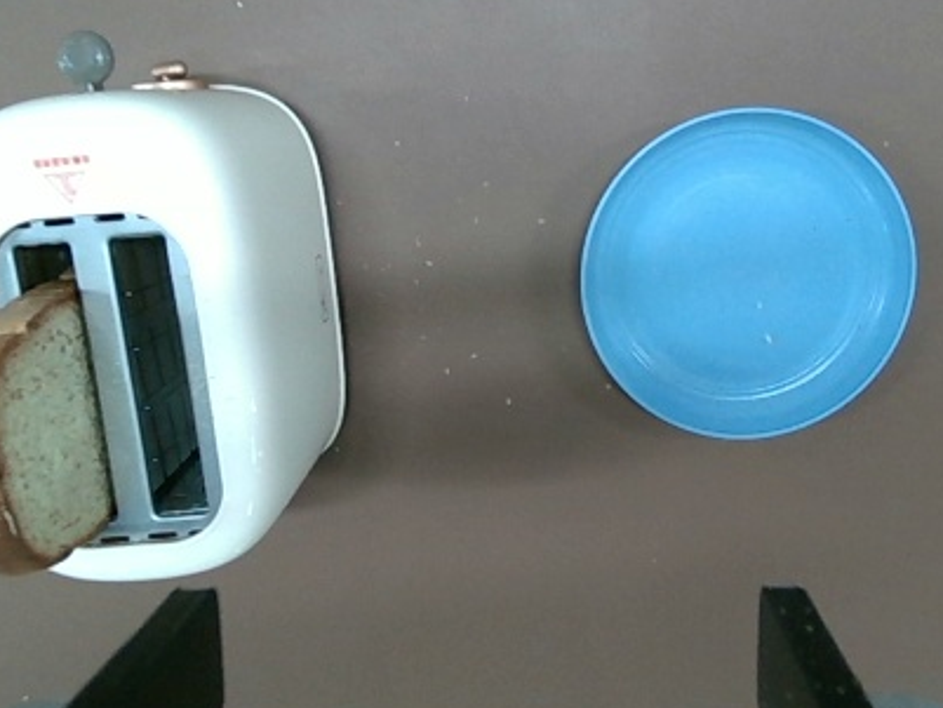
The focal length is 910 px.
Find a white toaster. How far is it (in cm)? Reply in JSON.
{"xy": [273, 278], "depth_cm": 43.4}
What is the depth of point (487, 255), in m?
0.556
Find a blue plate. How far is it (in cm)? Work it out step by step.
Pixel: (748, 274)
Endpoints: (579, 274), (918, 274)
Span in the image = 918 - 579 = 339 px
Actual span: about 20.1 cm
Distance = focal length * actual span / span in the image = 910 * 20.1 / 339 = 54.0 cm
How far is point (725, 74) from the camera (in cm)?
53.9
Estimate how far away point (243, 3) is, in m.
0.528
